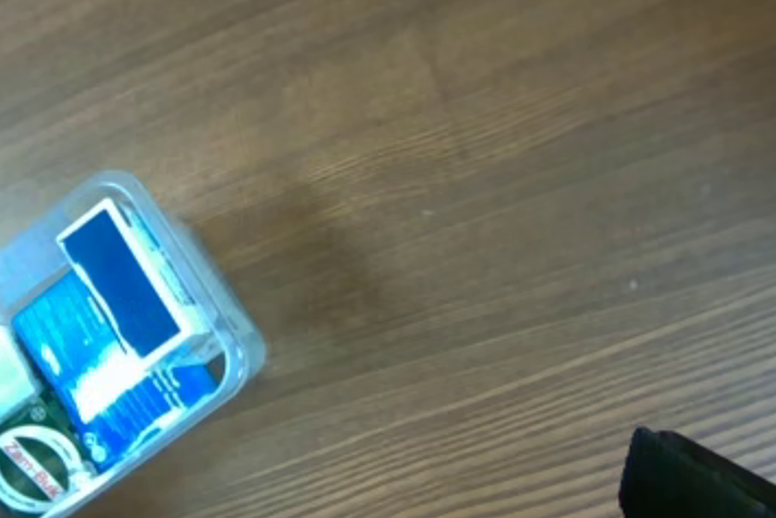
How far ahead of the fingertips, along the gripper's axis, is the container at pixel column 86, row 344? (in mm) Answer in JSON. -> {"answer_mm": 265}
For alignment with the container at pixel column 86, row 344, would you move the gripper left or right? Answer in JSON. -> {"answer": "left"}
